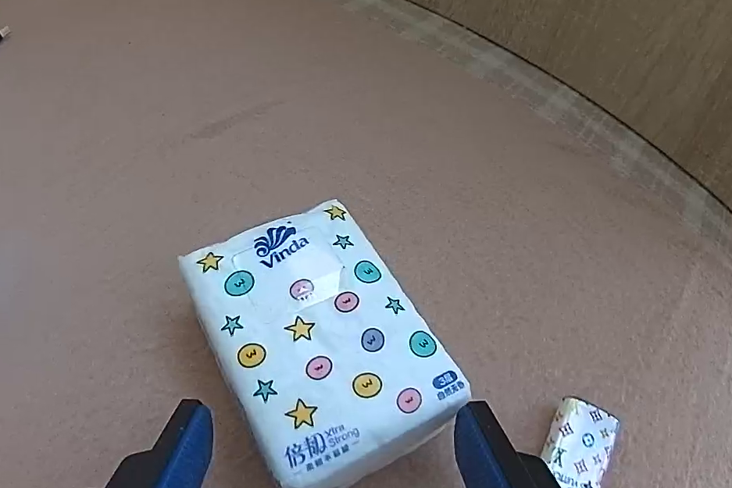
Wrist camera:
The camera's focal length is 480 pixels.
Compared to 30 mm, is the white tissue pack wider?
Yes.
